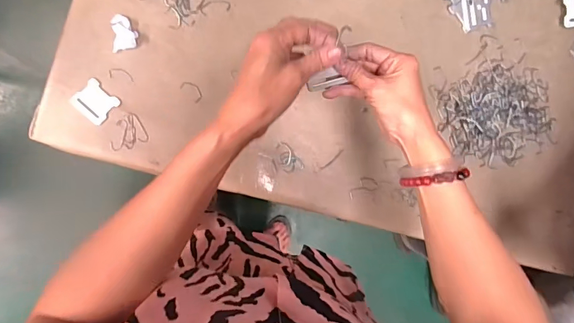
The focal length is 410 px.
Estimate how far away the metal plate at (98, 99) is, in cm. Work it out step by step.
Opposite edges: (76, 92), (106, 119)
Physical size ≈ 5.5 cm
Apparent size = √((106 − 76)² + (119 − 92)²) = 40 px
Distance from the camera = focal length × physical size / apparent size = 410 × 5.5 / 40 = 56.4 cm
